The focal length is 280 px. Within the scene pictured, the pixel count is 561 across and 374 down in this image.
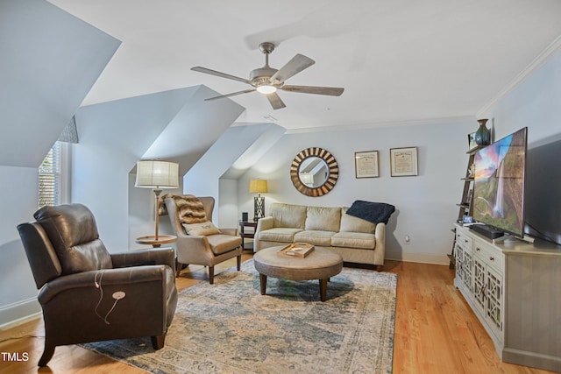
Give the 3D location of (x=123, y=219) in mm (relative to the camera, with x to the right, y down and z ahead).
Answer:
(-2037, 420, 3639)

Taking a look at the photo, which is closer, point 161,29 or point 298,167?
point 161,29

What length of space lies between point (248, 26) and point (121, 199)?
9.17 feet

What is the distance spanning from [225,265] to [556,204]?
377cm

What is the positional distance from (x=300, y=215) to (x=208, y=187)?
1946 mm

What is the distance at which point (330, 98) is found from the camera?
11.7 ft

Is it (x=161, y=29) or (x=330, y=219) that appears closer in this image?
(x=161, y=29)

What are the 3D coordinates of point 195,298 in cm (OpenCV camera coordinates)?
(-89, 117, 296)

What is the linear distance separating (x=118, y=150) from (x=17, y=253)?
1.55m

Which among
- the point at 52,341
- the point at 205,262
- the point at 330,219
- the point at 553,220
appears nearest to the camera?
the point at 52,341

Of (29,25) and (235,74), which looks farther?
(235,74)

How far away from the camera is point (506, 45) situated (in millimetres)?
2209

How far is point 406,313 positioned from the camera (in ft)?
8.79

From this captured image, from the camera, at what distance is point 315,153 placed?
17.3ft

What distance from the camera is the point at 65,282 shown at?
1794 mm

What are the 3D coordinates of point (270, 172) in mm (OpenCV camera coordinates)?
(-206, -304, 5738)

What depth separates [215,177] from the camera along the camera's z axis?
548 cm

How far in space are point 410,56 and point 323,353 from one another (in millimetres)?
2468

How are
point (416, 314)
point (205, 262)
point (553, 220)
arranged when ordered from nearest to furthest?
point (553, 220)
point (416, 314)
point (205, 262)

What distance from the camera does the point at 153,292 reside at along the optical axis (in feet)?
6.30

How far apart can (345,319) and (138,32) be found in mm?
2846

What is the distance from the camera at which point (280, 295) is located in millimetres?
3037

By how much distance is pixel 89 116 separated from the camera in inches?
139
